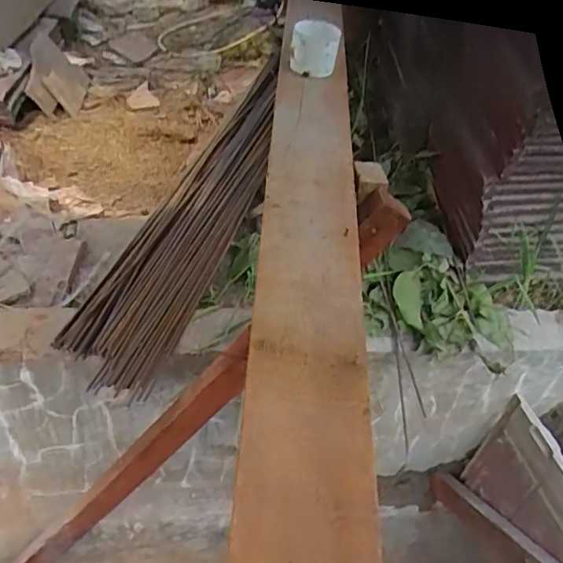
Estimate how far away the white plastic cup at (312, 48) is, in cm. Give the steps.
Endpoints: (316, 20), (316, 78)
True size ~ 10.1 cm
Size in pixels = 78 - 20 = 58 px
Focal length ~ 590 px
Depth = focal length * true size / size in pixels = 590 * 10.1 / 58 = 102.7 cm
